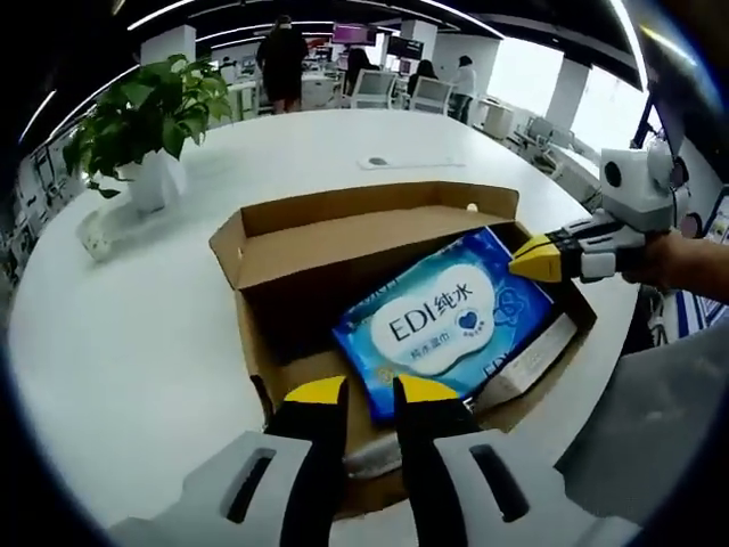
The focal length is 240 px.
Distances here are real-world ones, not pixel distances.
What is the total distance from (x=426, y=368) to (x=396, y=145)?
0.59m

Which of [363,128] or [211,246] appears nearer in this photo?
[211,246]

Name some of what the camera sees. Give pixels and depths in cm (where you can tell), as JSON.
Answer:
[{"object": "open brown cardboard shoe box", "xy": [342, 234], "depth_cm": 24.1}, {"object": "round white table", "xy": [125, 331]}]

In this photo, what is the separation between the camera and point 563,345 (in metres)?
0.17

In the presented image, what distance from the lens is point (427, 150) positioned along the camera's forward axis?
0.59m

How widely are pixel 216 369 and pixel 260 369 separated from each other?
0.12m

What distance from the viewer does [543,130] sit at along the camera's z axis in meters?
2.97

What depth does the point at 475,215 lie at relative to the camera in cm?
27.7

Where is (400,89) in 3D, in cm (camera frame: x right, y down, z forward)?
(45.1, -299.2, 311.8)

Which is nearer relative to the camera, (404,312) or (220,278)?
(404,312)

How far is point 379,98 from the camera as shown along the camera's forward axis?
2.18 metres

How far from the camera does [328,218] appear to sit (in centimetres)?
31.0

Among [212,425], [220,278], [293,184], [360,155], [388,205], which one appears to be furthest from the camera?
[360,155]

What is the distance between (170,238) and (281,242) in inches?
9.49

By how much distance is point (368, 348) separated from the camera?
0.598ft

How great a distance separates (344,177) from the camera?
43.4cm

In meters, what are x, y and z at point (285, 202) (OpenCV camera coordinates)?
(-0.109, -0.086, 0.277)

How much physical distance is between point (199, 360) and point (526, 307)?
312mm
